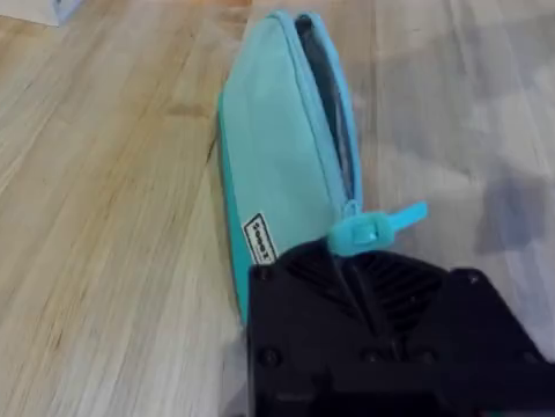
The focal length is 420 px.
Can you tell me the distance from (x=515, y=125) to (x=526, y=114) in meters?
0.023

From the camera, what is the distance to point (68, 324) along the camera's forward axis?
0.245 metres

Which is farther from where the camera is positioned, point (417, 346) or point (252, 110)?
point (252, 110)

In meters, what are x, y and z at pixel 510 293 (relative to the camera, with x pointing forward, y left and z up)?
(0.297, -0.156, -0.057)

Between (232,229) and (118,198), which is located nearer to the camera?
(232,229)

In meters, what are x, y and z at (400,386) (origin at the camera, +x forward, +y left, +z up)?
(0.105, -0.030, -0.043)

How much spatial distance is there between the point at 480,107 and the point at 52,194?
1.229 feet

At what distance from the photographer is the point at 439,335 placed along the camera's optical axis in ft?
0.454

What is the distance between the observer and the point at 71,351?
23.7 centimetres

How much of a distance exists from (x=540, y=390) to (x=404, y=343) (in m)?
0.038

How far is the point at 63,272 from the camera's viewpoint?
263mm

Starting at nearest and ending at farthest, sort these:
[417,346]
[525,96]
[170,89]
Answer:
[417,346]
[170,89]
[525,96]

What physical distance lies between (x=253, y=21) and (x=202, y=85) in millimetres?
113

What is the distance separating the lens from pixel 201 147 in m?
0.337

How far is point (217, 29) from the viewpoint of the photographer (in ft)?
1.408

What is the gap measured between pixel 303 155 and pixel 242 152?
1.66 inches

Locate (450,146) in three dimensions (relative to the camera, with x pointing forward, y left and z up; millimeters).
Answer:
(370, -145, 52)

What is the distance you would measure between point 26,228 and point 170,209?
0.326ft

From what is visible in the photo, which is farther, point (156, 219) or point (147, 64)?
point (147, 64)

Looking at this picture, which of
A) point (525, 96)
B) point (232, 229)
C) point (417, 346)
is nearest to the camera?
point (417, 346)

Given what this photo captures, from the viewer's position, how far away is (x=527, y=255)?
31.7 cm

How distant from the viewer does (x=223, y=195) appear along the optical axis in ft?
1.029

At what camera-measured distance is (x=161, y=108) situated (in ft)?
1.171
